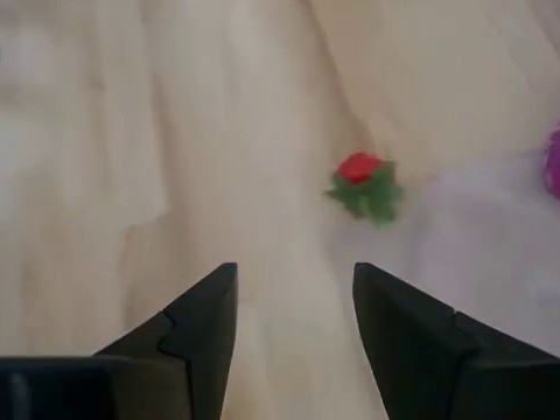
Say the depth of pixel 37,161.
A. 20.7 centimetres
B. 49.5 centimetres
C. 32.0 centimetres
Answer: C.
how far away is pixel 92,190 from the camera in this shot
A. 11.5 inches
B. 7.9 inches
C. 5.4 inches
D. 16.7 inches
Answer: A.
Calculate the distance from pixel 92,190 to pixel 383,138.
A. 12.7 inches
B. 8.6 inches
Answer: B.
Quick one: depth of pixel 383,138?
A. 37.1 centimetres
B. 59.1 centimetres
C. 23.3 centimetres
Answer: C.
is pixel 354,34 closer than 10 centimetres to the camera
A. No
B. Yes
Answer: A.
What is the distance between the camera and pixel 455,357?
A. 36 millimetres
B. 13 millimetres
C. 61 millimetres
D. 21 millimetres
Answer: C.
